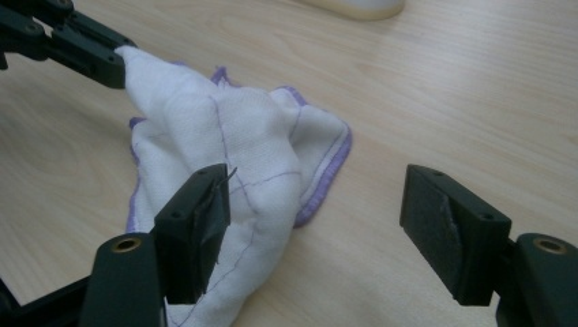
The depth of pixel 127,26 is 306 mm.
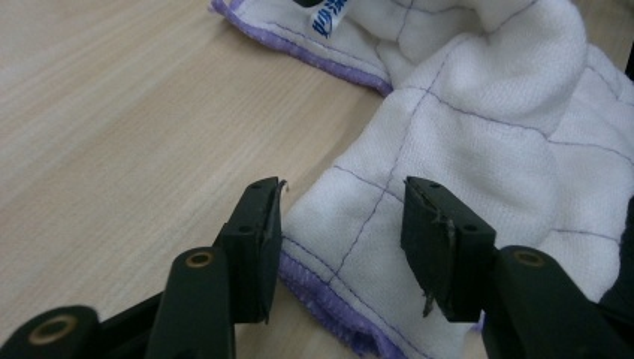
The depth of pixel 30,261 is 103 mm.
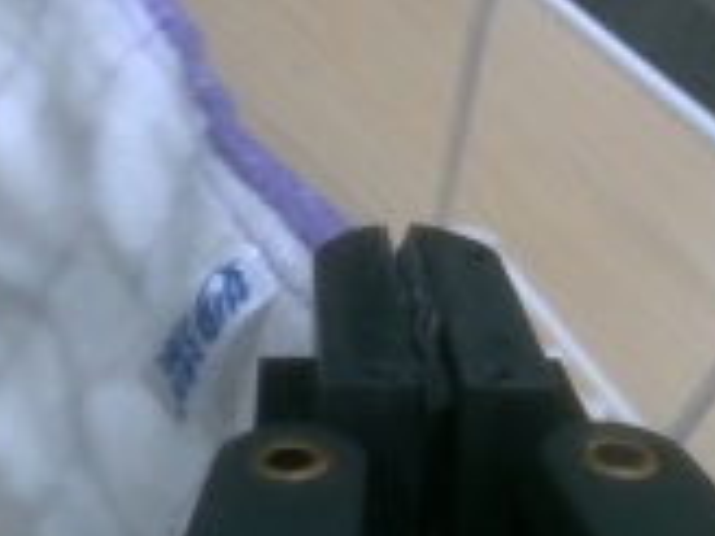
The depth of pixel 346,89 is 588 mm.
